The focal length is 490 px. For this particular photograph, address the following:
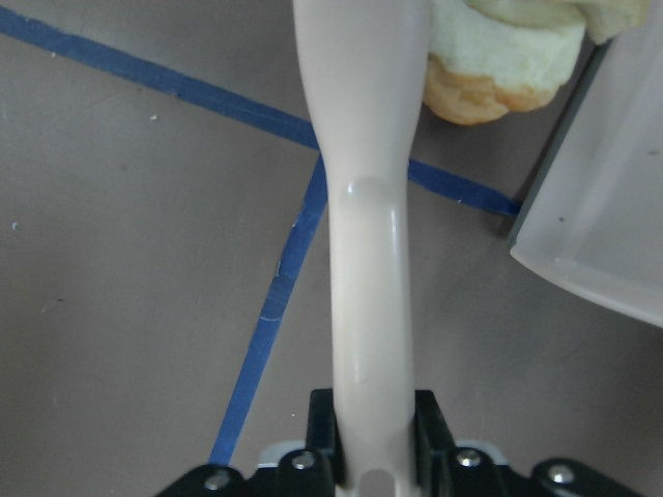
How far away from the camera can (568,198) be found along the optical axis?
0.654 ft

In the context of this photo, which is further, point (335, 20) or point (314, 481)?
point (335, 20)

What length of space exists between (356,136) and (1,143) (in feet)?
0.517

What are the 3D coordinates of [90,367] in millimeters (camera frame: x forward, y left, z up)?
(227, 117, -55)

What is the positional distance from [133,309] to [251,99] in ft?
0.351

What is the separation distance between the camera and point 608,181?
0.198m

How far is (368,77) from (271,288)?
0.111 m

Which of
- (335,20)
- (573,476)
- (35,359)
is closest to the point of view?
(573,476)

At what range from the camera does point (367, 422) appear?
131 millimetres

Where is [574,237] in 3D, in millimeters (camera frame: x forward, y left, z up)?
(204, -99, 5)

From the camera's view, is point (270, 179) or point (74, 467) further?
point (74, 467)

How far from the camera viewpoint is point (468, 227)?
0.205 meters

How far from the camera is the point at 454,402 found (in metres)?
0.229

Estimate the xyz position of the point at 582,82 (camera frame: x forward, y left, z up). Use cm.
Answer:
(18.7, -9.4, 6.5)

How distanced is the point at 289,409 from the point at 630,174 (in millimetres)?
181

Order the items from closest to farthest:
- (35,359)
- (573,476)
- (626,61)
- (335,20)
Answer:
(573,476) → (335,20) → (626,61) → (35,359)

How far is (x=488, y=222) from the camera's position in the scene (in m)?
0.204

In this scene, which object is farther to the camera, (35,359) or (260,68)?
(35,359)

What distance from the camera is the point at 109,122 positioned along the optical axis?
0.639 feet

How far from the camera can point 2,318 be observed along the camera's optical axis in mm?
220

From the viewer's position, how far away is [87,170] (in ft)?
0.658

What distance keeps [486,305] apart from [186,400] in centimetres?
14.6

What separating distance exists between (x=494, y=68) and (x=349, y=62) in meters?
0.046
